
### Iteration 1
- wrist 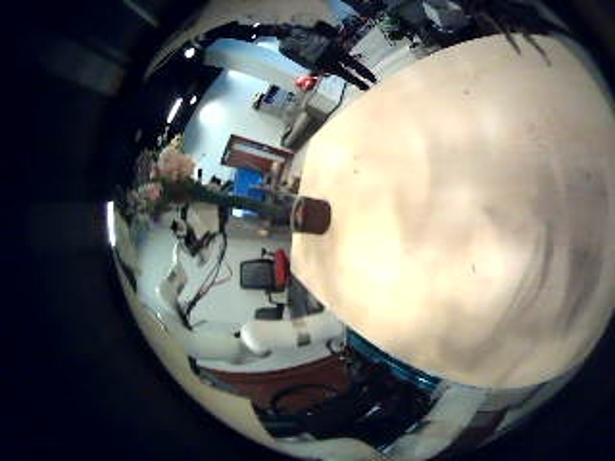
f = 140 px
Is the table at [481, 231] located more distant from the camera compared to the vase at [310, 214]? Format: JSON {"answer": false}
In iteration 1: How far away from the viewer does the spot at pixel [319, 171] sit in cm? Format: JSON {"answer_cm": 57.4}

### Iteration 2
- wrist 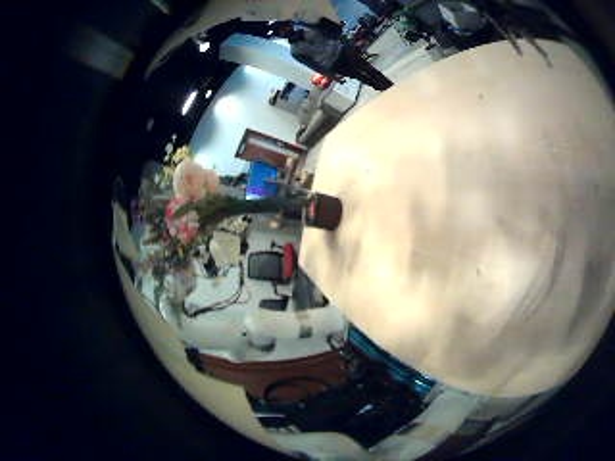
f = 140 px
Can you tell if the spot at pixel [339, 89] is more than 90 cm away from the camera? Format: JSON {"answer": true}
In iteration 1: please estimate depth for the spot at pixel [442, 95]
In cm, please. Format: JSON {"answer_cm": 23.7}
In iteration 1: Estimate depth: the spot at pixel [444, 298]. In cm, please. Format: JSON {"answer_cm": 18.1}
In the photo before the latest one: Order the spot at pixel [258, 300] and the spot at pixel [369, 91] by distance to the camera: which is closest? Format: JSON {"answer": "spot at pixel [369, 91]"}
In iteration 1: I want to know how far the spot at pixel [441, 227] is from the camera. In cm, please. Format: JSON {"answer_cm": 21.2}
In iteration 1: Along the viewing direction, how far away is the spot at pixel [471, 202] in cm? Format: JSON {"answer_cm": 18.5}
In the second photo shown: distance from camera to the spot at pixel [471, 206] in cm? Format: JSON {"answer_cm": 19.0}
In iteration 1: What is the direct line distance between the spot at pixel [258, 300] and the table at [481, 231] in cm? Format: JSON {"answer_cm": 239.1}
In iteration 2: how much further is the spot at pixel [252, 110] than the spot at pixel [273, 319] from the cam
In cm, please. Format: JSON {"answer_cm": 267.8}
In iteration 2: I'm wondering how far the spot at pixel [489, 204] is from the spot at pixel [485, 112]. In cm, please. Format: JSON {"answer_cm": 17.0}
